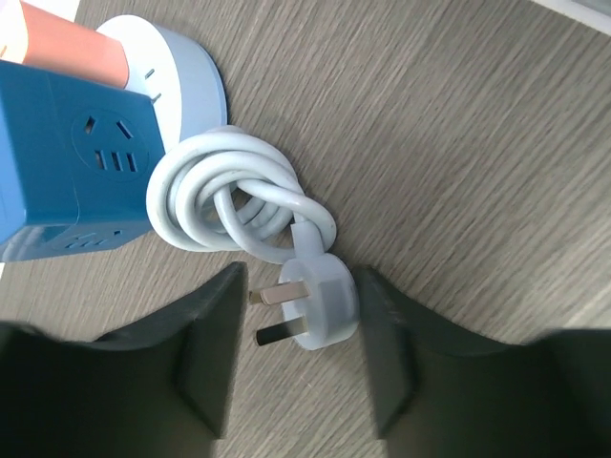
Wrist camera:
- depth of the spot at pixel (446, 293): 140 millimetres
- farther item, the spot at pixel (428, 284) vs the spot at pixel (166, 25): the spot at pixel (166, 25)
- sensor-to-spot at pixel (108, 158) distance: 142 millimetres
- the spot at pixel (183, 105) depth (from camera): 160 millimetres
